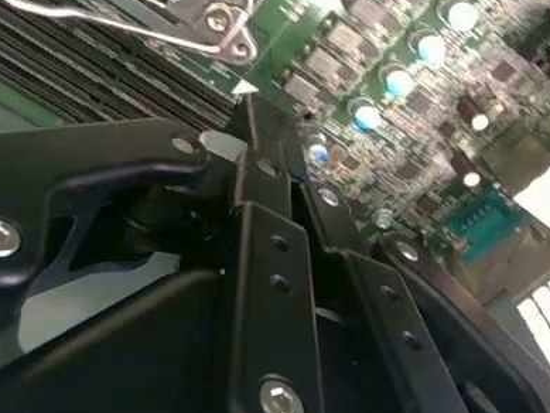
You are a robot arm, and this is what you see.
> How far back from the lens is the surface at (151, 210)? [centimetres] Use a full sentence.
In camera coordinates, the surface at (151, 210) has a depth of 10.7cm.
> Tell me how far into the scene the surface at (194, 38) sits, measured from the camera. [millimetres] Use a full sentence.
The camera sees the surface at (194, 38) at a depth of 171mm.
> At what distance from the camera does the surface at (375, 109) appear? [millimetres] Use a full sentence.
The range from the camera to the surface at (375, 109) is 184mm.
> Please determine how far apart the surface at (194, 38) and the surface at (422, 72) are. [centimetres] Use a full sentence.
Measured point to point, the surface at (194, 38) and the surface at (422, 72) are 7.5cm apart.
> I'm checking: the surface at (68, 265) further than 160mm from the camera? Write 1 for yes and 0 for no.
0
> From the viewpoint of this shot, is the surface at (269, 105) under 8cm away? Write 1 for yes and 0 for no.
0
